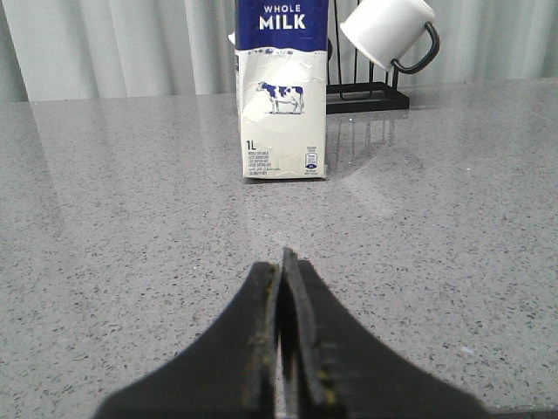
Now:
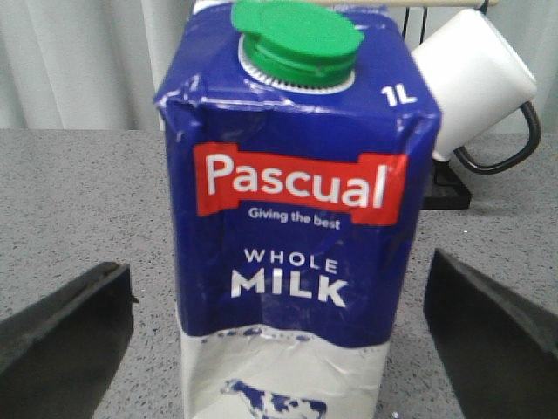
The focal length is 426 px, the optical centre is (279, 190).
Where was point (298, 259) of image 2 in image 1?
[285, 8]
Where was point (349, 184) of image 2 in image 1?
out of view
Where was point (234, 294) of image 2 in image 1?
[260, 28]
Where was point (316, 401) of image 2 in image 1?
[298, 87]
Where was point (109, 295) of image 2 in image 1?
on the gripper
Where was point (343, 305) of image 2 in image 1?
[304, 27]
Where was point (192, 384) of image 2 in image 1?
[244, 84]
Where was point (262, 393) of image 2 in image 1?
[274, 87]
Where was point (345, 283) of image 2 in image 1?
[304, 15]
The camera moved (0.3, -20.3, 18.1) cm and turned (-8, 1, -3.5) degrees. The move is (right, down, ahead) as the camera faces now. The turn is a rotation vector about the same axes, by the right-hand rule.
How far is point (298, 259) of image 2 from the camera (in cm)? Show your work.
Match in image 1: (285, 8)
Lens distortion: small
With the camera's turn undone = (285, 8) rotated by (8, -1, 3.5) degrees = (292, -67)
Disparity in y = -67 - 259 = -326 px
Pixels from centre = -67 - 190 = -257 px
Depth = (focal length * move down - pixels from centre * move ahead) / disparity = (426 * (-20.3) - (-257) * 18.1) / (-326) = (-8647.8 - (-4651.7)) / (-326) = -3996.1 / (-326) = 12.3 cm
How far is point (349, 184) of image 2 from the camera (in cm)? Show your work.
Match in image 1: out of view, so can't triangulate
Estimated depth ≈ 11.1 cm
